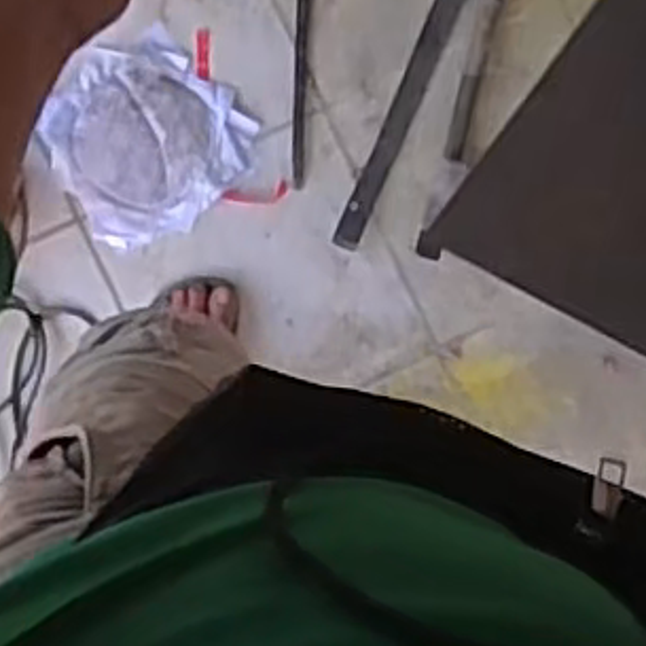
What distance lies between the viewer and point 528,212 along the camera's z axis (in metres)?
0.378

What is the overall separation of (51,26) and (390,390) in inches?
43.53

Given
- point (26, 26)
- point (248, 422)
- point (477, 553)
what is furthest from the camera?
point (248, 422)

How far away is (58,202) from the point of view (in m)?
1.465

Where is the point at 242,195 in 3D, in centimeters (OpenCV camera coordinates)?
(-9.2, -14.8, 147.0)

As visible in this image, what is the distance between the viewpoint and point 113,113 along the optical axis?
1465 mm

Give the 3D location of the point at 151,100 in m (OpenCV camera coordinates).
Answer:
(-0.196, -0.256, 1.469)

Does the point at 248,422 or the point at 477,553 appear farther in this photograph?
the point at 248,422

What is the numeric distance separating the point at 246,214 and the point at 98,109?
205mm

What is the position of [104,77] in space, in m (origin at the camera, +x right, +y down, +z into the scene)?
(-0.248, -0.281, 1.464)

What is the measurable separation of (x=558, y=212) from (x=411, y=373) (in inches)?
42.71

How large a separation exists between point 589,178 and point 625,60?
3.8 cm

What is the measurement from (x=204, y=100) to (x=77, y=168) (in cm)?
16.6

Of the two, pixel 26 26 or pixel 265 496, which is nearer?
pixel 26 26

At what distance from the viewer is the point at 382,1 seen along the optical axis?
149.9 cm

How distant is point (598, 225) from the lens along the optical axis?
38.0cm

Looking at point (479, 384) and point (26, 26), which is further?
point (479, 384)

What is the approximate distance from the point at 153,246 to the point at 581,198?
1137 mm

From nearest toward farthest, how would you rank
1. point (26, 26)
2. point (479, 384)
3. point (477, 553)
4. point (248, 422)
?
point (26, 26) → point (477, 553) → point (248, 422) → point (479, 384)

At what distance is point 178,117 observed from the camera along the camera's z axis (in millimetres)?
1475

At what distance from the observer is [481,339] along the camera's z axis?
145.4 cm

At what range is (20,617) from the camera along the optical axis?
1.281ft

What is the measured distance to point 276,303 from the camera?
4.805 ft
